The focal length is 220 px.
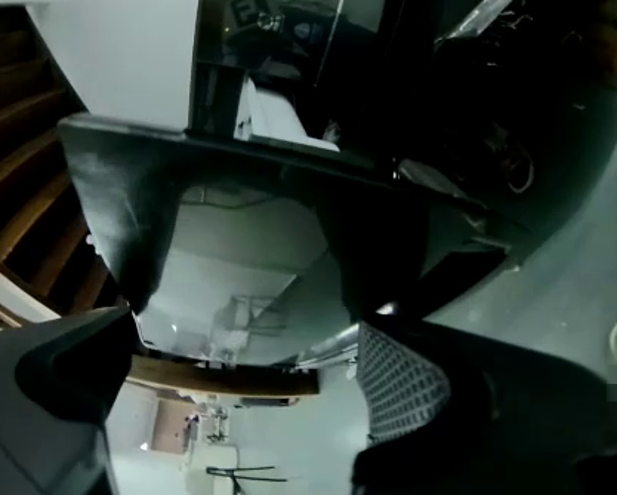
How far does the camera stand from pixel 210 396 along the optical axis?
1438mm

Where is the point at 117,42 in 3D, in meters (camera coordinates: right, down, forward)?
(-1.143, -1.302, 0.698)

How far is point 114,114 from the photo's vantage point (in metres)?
1.007

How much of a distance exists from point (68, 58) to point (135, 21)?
0.569m

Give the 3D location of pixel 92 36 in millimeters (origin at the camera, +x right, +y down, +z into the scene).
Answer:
(-1304, -1341, 581)

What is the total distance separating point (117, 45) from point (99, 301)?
1.709 meters

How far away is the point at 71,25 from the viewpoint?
1.471ft

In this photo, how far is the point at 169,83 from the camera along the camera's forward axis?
3.366 feet

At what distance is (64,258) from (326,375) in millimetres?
1737

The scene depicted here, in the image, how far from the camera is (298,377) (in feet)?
5.024

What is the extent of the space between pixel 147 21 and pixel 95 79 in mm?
552

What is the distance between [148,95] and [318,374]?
89.51 inches

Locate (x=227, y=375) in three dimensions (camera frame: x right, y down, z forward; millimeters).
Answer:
(-476, 849, 1325)

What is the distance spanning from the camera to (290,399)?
1.718m

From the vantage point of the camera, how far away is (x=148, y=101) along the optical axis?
1048mm

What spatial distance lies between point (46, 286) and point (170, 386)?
0.917 metres

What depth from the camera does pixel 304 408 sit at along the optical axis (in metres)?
1.632

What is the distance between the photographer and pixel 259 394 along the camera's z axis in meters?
1.360
